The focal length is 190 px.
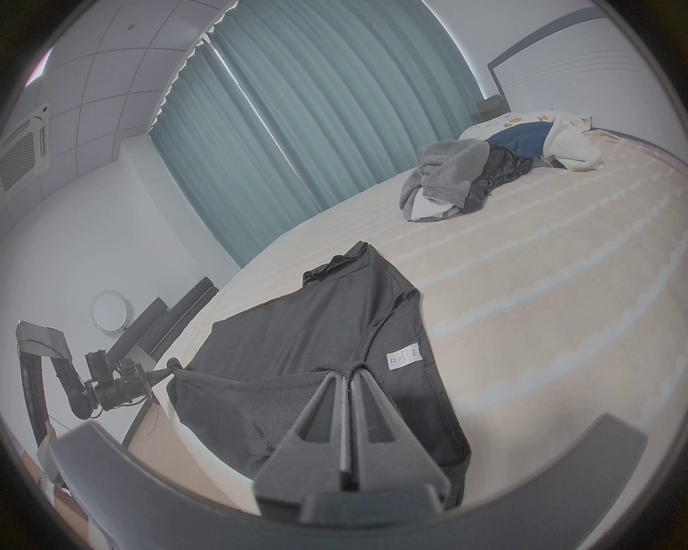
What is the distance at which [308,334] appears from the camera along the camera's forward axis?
0.853 ft

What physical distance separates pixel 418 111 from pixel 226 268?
2836 mm

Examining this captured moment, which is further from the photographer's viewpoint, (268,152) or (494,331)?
(268,152)

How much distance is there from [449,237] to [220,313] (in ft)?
2.514

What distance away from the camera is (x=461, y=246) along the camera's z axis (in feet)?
0.784

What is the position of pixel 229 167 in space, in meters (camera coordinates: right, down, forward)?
(-1.238, -1.173, 1.652)

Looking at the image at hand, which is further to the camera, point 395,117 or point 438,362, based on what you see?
point 395,117

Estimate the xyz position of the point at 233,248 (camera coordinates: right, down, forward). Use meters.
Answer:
(-1.540, -0.376, 2.365)

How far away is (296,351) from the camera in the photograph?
241 millimetres

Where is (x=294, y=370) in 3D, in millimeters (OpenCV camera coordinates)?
(-61, 118, 213)

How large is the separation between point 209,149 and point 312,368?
249.7cm

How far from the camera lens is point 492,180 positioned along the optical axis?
315 millimetres

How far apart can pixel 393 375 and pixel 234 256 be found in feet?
9.327

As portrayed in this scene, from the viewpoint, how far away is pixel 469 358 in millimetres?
127

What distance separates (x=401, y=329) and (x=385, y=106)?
1.642m

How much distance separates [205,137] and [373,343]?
258.0 centimetres

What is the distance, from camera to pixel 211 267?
86.48 inches

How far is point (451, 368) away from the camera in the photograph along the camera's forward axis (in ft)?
0.427

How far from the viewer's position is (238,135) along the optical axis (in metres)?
1.425

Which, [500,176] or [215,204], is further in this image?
[215,204]

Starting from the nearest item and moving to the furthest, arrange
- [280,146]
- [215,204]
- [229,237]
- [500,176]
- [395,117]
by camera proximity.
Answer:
1. [500,176]
2. [395,117]
3. [280,146]
4. [215,204]
5. [229,237]

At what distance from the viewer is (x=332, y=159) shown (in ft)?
4.723

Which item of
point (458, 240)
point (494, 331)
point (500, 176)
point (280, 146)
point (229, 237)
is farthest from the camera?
point (229, 237)
